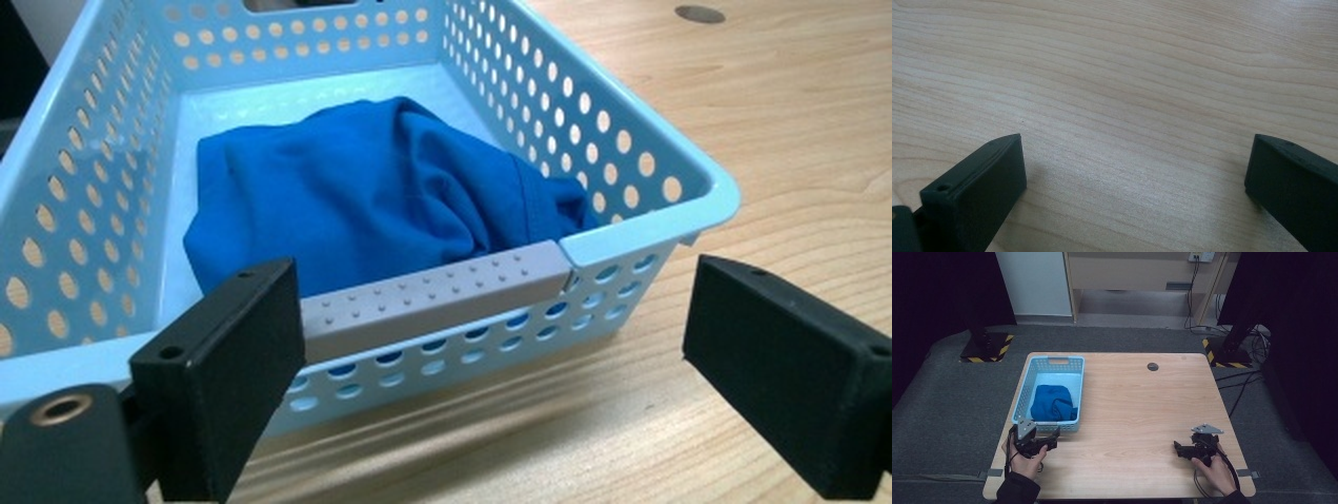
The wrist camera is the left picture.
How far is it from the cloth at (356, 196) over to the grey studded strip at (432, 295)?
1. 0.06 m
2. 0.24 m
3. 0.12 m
1. 0.06 m
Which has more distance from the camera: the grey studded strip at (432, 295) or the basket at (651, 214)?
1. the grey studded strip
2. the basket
2. the basket
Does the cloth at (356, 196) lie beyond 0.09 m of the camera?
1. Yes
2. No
1. Yes
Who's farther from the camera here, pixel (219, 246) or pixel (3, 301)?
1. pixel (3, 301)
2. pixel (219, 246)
2. pixel (219, 246)
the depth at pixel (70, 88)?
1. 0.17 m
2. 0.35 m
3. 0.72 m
1. 0.17 m
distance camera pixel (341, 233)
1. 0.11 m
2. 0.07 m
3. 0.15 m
3. 0.15 m
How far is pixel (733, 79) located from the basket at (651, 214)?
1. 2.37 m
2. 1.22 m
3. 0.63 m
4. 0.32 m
4. 0.32 m
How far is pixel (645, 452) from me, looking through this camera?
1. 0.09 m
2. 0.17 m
2. 0.17 m
